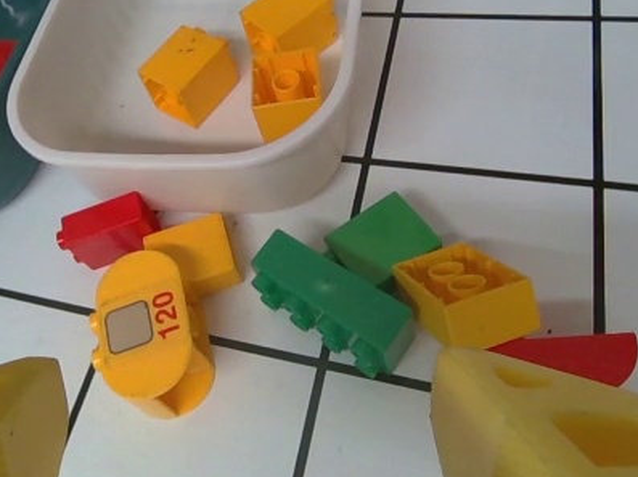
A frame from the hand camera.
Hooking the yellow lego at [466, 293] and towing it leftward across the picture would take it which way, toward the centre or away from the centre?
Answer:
toward the centre
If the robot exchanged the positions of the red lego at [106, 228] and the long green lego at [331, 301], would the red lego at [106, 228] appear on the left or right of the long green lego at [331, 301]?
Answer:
right
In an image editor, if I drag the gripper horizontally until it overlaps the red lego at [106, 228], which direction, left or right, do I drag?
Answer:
left
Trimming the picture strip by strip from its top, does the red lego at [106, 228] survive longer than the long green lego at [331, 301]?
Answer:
no
